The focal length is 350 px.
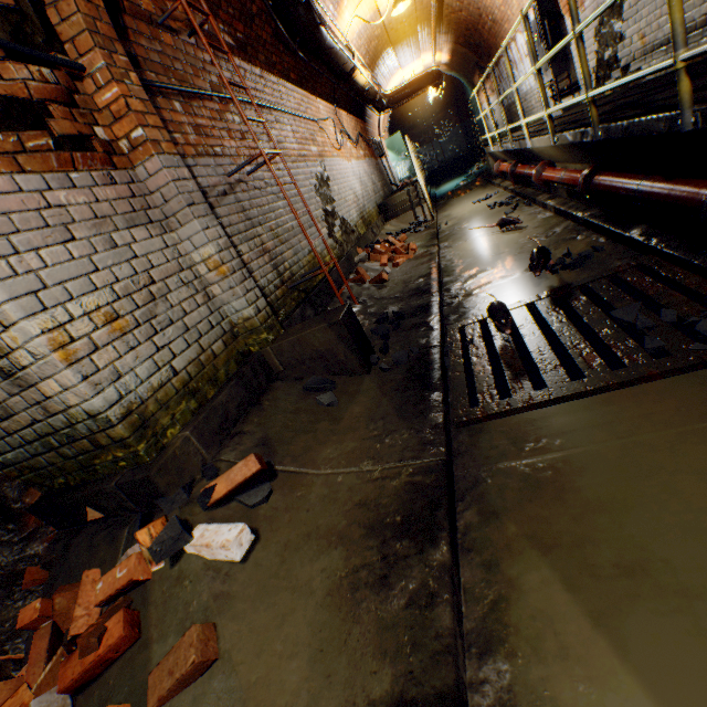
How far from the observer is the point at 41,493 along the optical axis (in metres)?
2.35

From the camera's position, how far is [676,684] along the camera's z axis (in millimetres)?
913

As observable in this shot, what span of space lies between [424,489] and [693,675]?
3.11 ft

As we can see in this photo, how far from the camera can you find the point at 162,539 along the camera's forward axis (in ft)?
5.10

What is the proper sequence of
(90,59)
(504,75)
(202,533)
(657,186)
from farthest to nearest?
1. (504,75)
2. (657,186)
3. (90,59)
4. (202,533)

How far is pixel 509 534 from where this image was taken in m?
1.44

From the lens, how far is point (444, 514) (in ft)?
4.97

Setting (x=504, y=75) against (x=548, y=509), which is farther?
(x=504, y=75)

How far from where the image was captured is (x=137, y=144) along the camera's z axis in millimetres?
2420

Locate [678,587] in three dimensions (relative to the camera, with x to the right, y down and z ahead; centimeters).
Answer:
(98, 71, 107)

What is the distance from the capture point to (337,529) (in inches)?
65.2

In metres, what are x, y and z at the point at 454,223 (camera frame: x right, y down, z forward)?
(2.23, -2.86, 7.80)

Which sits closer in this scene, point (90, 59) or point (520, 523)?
point (520, 523)

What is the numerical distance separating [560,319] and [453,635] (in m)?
2.16

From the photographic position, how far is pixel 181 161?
2654mm

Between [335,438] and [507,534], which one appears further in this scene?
[335,438]

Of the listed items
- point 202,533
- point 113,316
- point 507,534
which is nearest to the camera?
point 507,534

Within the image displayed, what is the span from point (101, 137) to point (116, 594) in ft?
8.86

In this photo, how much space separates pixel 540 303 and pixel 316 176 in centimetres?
467

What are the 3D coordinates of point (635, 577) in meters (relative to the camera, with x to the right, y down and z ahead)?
(0.91, 0.72, 1.14)

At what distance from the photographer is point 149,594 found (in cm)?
165

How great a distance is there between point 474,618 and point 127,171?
3.19 m

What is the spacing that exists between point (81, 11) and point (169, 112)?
0.89m
